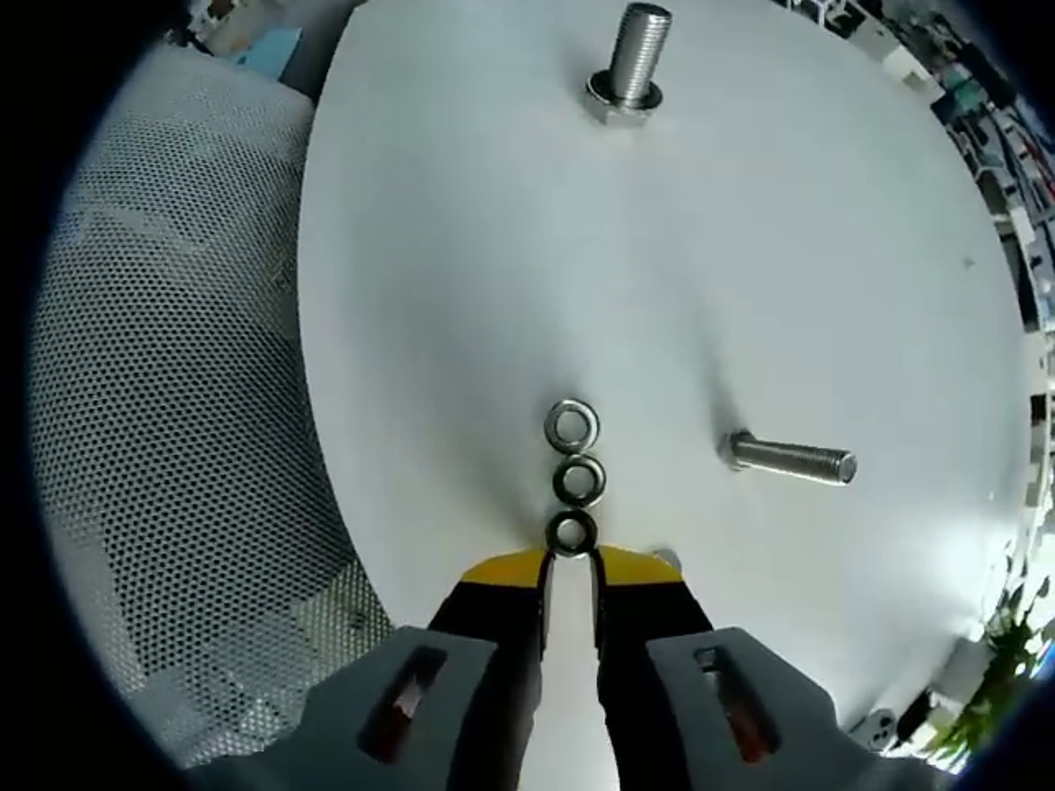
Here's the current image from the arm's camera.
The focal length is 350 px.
> Let's figure out how wide the small silver washer at (566, 407) is. Measure in inches. Leave out the unit.
0.7
